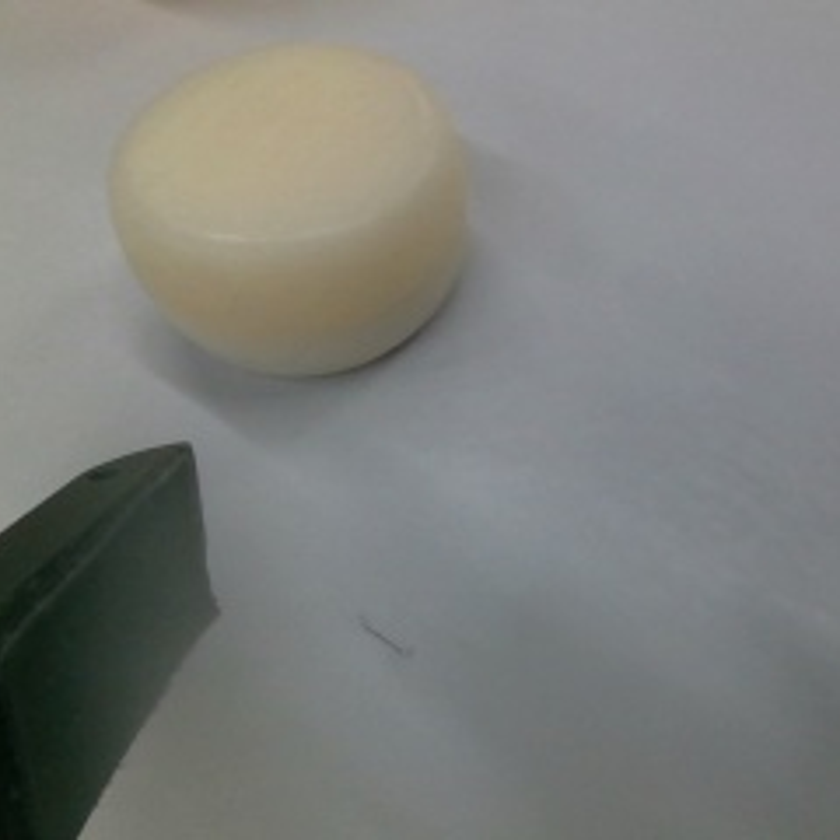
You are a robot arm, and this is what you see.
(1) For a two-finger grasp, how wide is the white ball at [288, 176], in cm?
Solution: Somewhere near 6.3 cm.
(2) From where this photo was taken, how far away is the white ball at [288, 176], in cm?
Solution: Around 13.6 cm.
